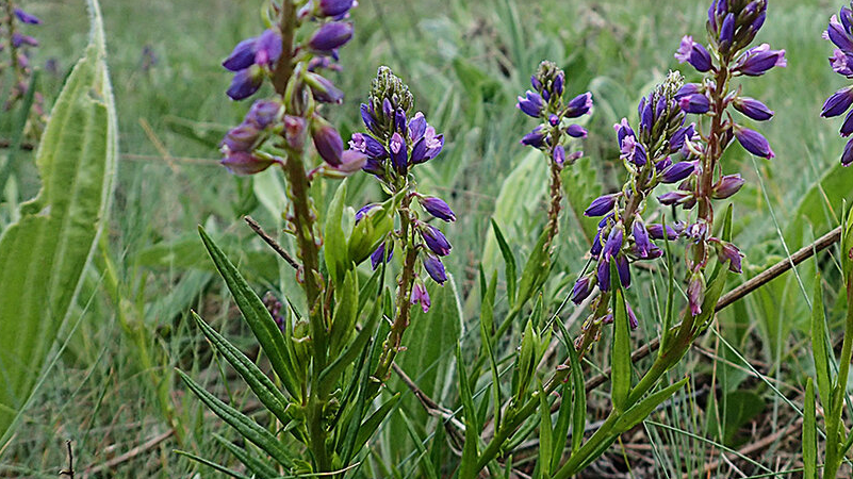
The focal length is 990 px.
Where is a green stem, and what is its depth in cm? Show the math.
Location: (400, 294)
Edge pixels: (384, 379), (408, 196)
Size in pixels = √((408 − 384)² + (379 − 196)²) = 185 px
Actual size ≈ 4.0 cm
Depth = focal length × actual size ÷ size in pixels = 990 × 4.0 ÷ 185 = 21.4 cm
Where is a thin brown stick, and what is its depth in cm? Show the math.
Location: (742, 292)
Edge pixels: (587, 385), (839, 230)
Size in pixels = √((839 − 587)² + (385 − 230)²) = 296 px
Actual size ≈ 6.6 cm
Depth = focal length × actual size ÷ size in pixels = 990 × 6.6 ÷ 296 = 22.1 cm
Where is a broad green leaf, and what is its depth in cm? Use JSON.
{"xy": [46, 245], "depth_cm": 27.2}
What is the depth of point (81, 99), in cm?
28.3
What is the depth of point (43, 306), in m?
0.272
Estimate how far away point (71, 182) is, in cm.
27.8
